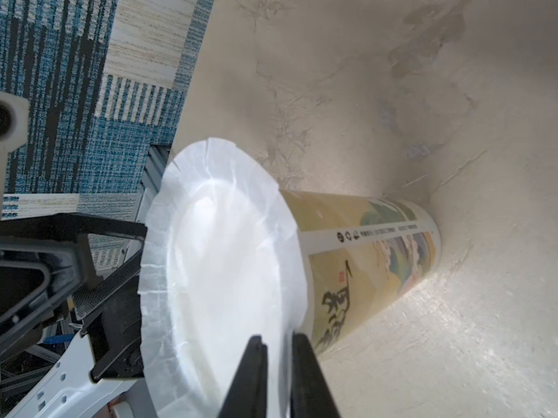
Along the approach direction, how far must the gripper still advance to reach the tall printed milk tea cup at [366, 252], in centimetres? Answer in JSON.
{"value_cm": 6.2}
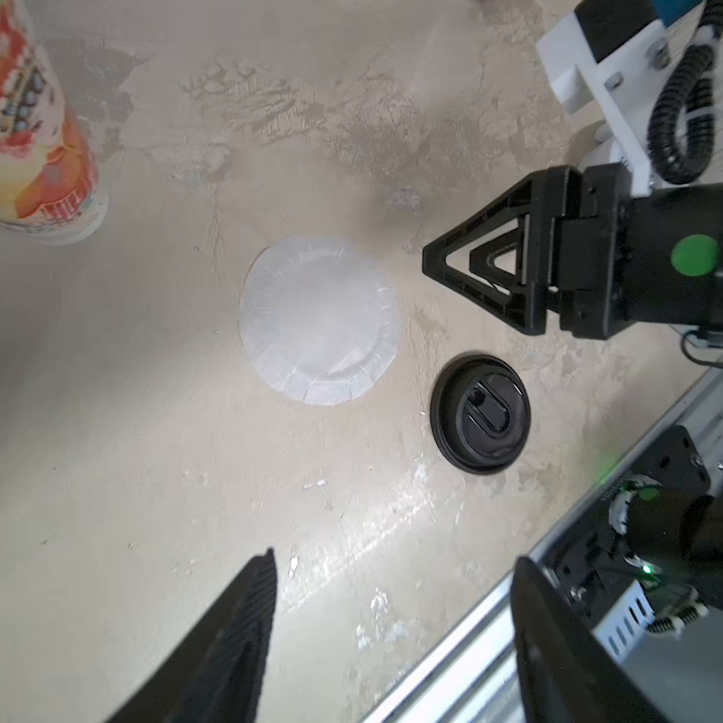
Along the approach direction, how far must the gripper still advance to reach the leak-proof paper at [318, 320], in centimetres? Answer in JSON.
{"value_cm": 20.6}
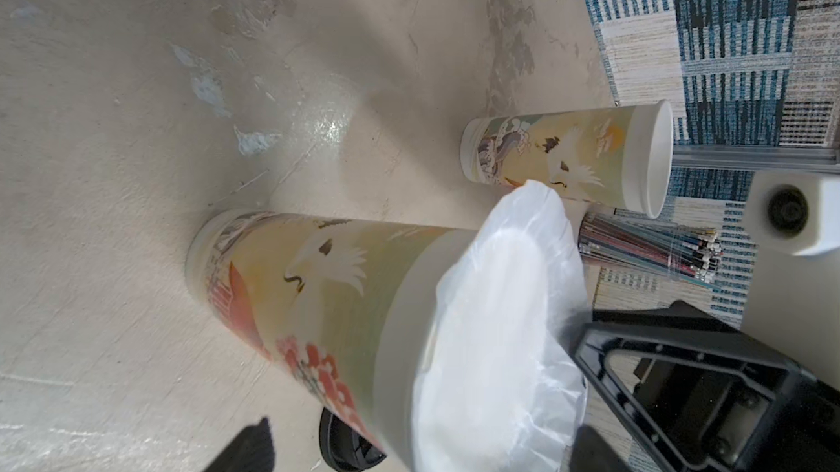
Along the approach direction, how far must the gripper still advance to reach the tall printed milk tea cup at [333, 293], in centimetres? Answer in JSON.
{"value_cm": 5.2}
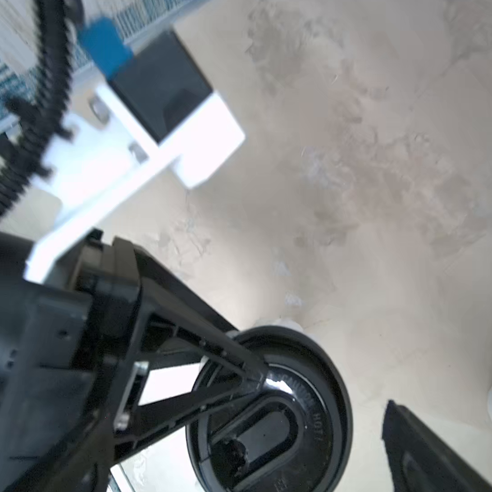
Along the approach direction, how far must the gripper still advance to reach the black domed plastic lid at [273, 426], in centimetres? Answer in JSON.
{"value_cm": 3.7}
